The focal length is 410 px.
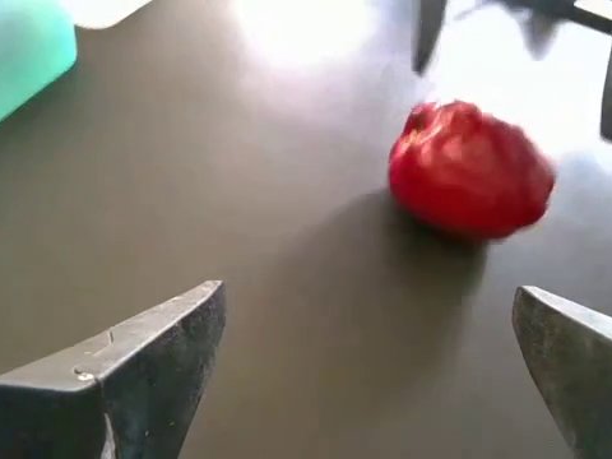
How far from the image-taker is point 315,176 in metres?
0.24

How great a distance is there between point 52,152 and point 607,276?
12.46 inches

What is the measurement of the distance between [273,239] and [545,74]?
29.8cm

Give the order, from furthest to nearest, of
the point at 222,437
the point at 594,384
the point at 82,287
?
the point at 82,287 > the point at 222,437 > the point at 594,384

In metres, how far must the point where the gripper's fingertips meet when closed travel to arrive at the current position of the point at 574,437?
0.05

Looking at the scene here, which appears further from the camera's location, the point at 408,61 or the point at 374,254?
the point at 408,61

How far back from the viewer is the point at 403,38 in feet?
1.12

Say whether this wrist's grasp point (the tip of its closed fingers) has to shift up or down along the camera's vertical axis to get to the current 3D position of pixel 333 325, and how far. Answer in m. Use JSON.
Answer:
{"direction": "down", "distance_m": 0.024}

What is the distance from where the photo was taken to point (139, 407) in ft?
0.24

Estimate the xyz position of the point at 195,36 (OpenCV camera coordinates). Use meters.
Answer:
(-0.078, -0.136, 0.295)

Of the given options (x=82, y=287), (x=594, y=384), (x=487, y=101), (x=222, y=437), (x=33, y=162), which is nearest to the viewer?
(x=594, y=384)

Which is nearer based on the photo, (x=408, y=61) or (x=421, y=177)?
(x=421, y=177)

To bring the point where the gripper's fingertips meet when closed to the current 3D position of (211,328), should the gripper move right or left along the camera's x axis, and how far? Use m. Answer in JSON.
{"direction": "left", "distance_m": 0.038}

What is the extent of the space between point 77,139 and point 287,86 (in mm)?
133

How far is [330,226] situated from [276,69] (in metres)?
0.13

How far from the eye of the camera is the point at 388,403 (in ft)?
0.57

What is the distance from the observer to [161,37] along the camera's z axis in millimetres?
288

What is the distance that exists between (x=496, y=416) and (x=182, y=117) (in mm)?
228

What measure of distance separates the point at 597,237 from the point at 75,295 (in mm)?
290

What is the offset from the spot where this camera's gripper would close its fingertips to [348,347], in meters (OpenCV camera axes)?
(0.005, 0.033, 0.076)

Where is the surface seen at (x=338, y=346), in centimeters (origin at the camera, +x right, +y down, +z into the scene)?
(1.5, 5.2, 18.4)

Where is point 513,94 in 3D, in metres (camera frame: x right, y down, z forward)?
(0.166, -0.108, 0.323)

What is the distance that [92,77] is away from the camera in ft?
0.84

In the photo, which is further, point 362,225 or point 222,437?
point 362,225

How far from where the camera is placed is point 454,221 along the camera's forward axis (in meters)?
0.20

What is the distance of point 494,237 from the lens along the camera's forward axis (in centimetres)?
20.2

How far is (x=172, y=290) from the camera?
0.19 meters
